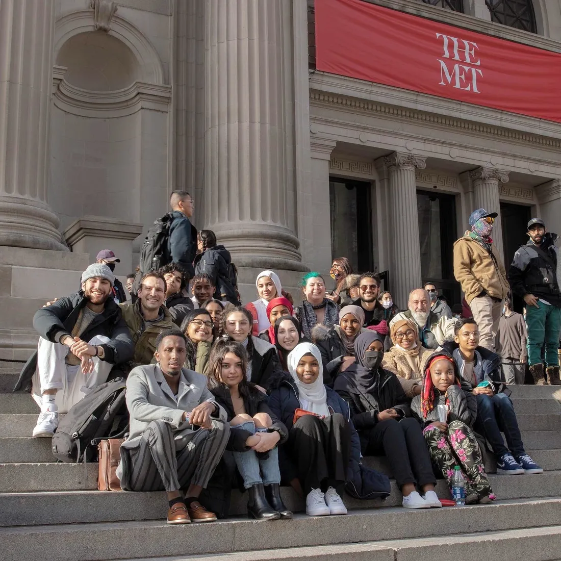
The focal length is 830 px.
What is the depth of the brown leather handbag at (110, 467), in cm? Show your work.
Edge pixels: (112, 438), (111, 491)
True size ≈ 37.2 cm
Size in pixels = √((112 − 111)² + (491 − 438)²) = 53 px
Depth = focal length × true size ÷ size in pixels = 830 × 37.2 ÷ 53 = 582.6 cm
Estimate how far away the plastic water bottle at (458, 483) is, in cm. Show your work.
Edge pixels: (458, 465), (458, 505)
True size ≈ 32.8 cm
Size in pixels = 505 − 465 = 40 px
Depth = focal length × true size ÷ size in pixels = 830 × 32.8 ÷ 40 = 680.6 cm
